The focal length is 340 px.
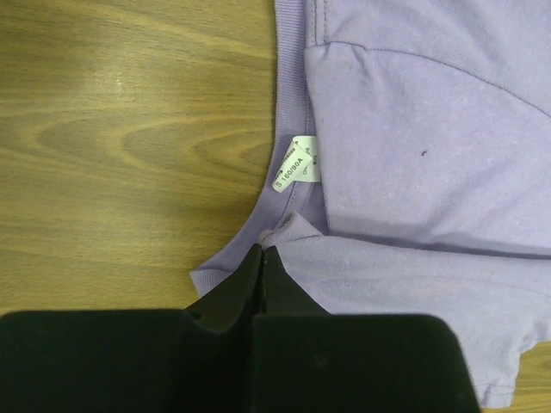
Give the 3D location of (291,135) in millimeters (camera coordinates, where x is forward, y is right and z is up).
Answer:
(172, 7, 39)

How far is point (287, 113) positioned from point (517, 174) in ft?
0.486

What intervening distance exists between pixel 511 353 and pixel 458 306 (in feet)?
0.232

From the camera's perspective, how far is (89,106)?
15.1cm

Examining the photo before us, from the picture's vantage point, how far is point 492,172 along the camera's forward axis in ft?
0.656

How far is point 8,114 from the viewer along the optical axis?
0.146 m

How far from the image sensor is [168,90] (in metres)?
0.156

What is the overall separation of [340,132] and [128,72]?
0.104 metres

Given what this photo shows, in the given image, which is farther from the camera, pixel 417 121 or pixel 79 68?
pixel 417 121

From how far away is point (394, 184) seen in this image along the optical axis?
0.626ft

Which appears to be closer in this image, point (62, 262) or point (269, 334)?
point (269, 334)

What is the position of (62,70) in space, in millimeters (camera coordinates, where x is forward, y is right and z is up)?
(145, -94, 61)

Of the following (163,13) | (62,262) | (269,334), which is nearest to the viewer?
(269,334)

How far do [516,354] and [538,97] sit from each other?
184 mm

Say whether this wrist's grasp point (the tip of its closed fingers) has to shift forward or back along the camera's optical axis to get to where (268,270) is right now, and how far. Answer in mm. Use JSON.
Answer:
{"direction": "back", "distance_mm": 40}

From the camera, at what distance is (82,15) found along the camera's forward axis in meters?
0.140

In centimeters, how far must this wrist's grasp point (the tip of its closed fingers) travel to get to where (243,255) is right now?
4.1

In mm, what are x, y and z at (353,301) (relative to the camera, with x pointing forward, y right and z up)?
(206, 46, -55)

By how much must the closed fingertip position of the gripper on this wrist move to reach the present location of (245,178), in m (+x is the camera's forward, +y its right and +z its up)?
(0.026, -0.011, 0.033)

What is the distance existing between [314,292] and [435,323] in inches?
6.61

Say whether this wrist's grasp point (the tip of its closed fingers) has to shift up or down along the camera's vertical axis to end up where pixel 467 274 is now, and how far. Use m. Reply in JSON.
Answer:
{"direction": "down", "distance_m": 0.024}

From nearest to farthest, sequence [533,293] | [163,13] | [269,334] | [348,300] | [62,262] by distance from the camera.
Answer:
[269,334], [163,13], [62,262], [348,300], [533,293]

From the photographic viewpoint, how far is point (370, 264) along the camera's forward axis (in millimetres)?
196

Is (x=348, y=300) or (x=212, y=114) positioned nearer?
(x=212, y=114)

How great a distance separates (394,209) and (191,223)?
11.5 cm

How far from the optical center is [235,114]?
6.48 inches

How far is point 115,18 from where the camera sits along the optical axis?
14.3 centimetres
